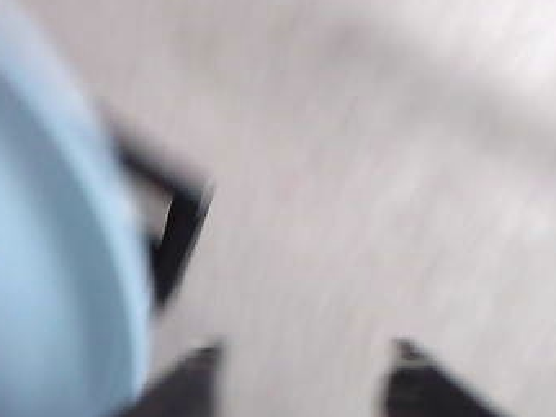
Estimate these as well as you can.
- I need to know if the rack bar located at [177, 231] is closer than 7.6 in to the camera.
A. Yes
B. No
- B.
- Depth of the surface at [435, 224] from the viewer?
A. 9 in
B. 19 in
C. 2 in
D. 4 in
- B.
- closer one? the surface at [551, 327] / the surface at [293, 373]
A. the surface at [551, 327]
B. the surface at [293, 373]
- B.
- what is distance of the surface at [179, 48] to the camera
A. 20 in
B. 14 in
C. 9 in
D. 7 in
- A.
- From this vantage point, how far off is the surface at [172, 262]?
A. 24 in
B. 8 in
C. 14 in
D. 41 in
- C.
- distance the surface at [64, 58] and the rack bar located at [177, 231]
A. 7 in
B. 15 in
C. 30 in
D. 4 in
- A.
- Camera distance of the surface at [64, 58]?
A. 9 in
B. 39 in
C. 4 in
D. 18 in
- D.
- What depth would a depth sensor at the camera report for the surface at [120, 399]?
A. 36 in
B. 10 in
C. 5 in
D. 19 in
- B.
